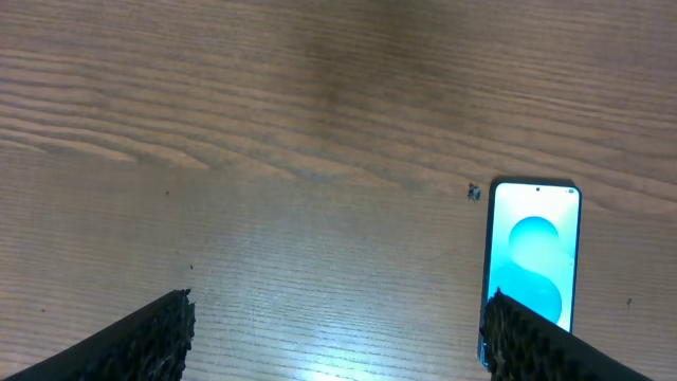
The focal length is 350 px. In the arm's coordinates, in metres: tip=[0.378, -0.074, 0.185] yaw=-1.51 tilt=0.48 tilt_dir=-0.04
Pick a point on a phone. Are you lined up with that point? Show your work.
Phone: pixel (532, 259)
Going straight down, the gripper lands at: (326, 236)
Error right in the picture ≈ 0.171 m
Error up in the picture ≈ -0.016 m
Picture right, in the arm's axes = (cos(yaw), sin(yaw)) = (cos(-1.51), sin(-1.51)) = (0.061, -0.998)
Picture up, in the arm's axes = (-sin(yaw), cos(yaw)) = (0.998, 0.061)
Move = error right × picture right + error up × picture up = 0.171 × (0.061, -0.998) + (-0.016) × (0.998, 0.061) = (-0.006, -0.172) m
Target = tip + move = (0.378, -0.074) + (-0.006, -0.172) = (0.372, -0.246) m
Distance to move = √((-0.006)² + (-0.172)²) = 0.172 m
Lined up (within 0.02 m)? 0.172 ≥ 0.02, so no
